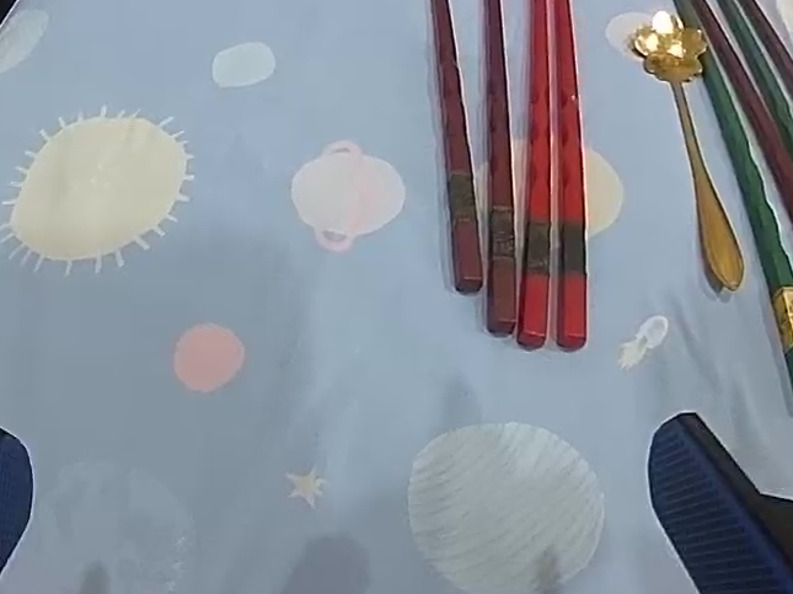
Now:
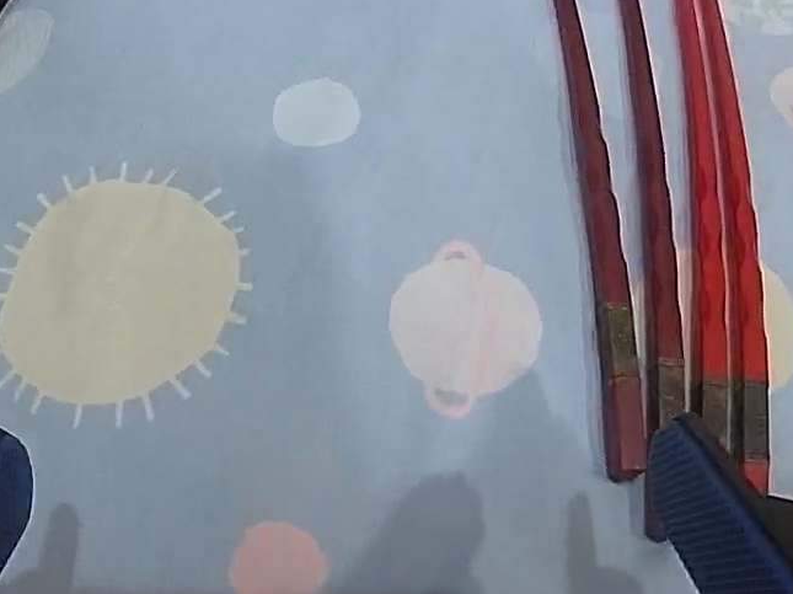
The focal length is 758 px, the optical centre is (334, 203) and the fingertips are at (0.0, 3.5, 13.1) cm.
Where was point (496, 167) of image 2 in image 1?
[374, 93]
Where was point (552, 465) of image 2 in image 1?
[411, 281]
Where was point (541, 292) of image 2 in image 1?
[405, 170]
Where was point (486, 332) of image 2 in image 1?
[362, 196]
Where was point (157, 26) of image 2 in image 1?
[126, 15]
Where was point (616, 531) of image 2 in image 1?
[465, 330]
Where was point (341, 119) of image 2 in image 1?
[261, 68]
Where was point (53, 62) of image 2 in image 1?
[47, 44]
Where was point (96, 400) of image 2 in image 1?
[82, 256]
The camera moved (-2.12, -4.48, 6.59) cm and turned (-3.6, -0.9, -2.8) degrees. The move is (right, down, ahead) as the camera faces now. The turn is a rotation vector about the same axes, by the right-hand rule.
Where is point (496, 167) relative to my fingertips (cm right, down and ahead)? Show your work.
Same point in image 1: (374, 93)
Lens distortion: small
Corrected for the turn = (374, 93) rotated by (3.6, 0.9, 2.8) degrees = (393, 46)
Disparity in y = 46 - 167 = -121 px
Pixels from centre = 46 - 203 = -157 px
Depth = (focal length * move down - pixels from centre * move ahead) / disparity = (758 * (-4.48) - (-157) * 6.59) / (-121) = (-3395.84 - (-1034.63)) / (-121) = -2361.21 / (-121) = 19.5 cm
Right of the camera = (x - centre x) * depth / focal length = (496 - 334) * 19.5 / 758 = 4.2 cm
Down from the camera = (y - centre y) * depth / focal length = (167 - 203) * 19.5 / 758 = -0.9 cm
Offset = (right, down, depth) - fingertips = (4.2, -0.9, 19.5) - (0.0, 3.5, 13.1) = (4.2, -4.4, 6.4) cm
Between the fingers? no
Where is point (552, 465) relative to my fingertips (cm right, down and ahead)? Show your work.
Same point in image 1: (411, 281)
Lens distortion: too large to triangulate
Depth ≈ 14.7 cm
Right of the camera ≈ 4.6 cm
Down from the camera ≈ 5.5 cm
Offset = (right, down, depth) - fingertips = (4.6, 5.5, 14.7) - (0.0, 3.5, 13.1) = (4.6, 2.0, 1.6) cm
Between the fingers? no
